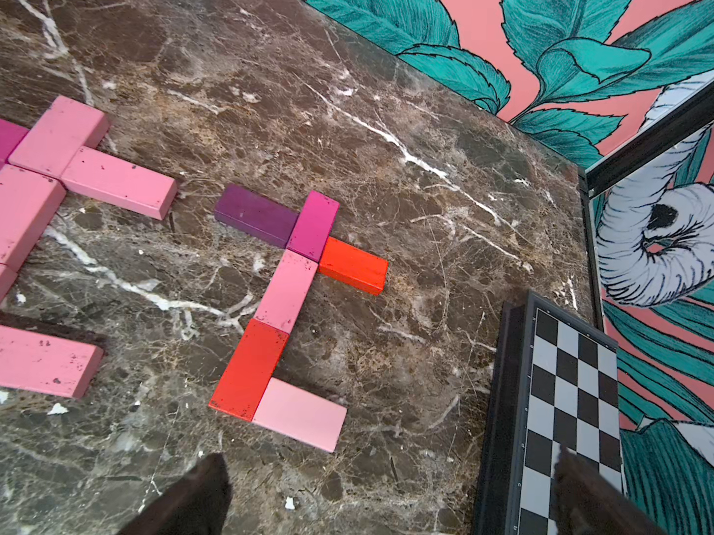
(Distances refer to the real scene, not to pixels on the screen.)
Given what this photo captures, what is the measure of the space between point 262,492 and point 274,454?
0.072 feet

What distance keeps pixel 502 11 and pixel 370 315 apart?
0.396 m

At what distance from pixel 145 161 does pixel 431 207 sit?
0.879 ft

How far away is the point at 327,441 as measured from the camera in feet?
0.775

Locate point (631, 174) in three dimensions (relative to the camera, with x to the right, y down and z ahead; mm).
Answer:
(443, -140, 498)

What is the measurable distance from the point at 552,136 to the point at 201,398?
1.921 ft

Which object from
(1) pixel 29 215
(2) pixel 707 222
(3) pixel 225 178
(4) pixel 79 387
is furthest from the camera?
(2) pixel 707 222

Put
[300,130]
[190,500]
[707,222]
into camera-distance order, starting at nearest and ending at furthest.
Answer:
[190,500]
[300,130]
[707,222]

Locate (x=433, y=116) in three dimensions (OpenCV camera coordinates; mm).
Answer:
(101, -182, 429)

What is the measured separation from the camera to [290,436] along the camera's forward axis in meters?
0.232

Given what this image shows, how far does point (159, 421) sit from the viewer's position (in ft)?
0.738

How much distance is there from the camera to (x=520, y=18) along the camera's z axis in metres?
0.410

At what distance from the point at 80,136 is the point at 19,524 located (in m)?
0.228

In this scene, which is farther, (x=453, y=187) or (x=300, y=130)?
(x=453, y=187)

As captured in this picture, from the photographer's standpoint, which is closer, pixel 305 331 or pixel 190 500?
pixel 190 500

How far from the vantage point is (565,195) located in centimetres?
46.6

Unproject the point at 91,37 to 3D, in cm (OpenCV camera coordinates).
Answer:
(-22.2, -18.1, 31.2)

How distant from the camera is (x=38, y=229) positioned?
0.241 metres

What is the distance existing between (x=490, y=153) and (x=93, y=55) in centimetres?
42.6

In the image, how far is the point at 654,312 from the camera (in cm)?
40.3

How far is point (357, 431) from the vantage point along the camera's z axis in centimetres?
25.9

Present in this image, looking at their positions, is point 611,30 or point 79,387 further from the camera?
point 611,30

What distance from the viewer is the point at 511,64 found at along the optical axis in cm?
45.5
